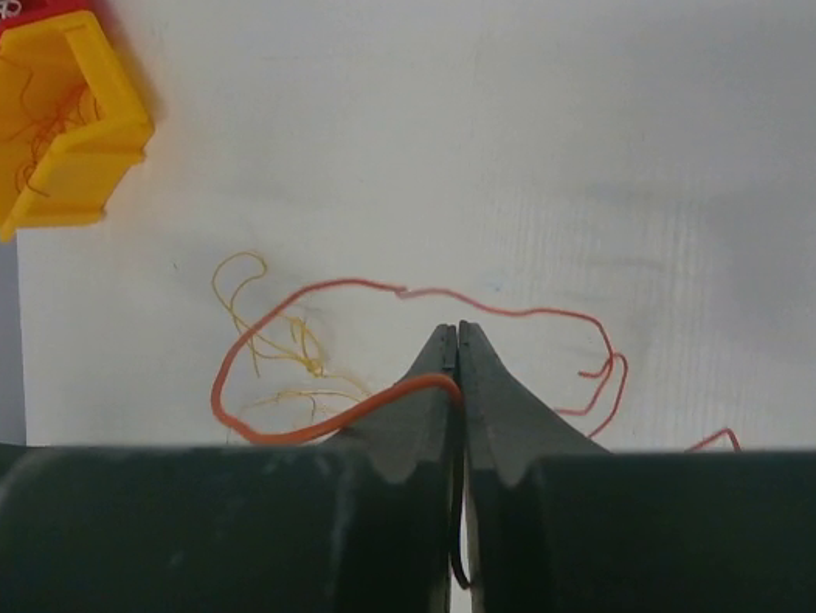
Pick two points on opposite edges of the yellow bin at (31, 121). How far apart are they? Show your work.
Real size ≈ 17.2 cm
Edges: (13, 29), (91, 222)
Apparent size = √((91 - 13)² + (222 - 29)²) = 208 px
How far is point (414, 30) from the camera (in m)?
0.38
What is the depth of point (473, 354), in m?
0.12
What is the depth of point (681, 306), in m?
0.32
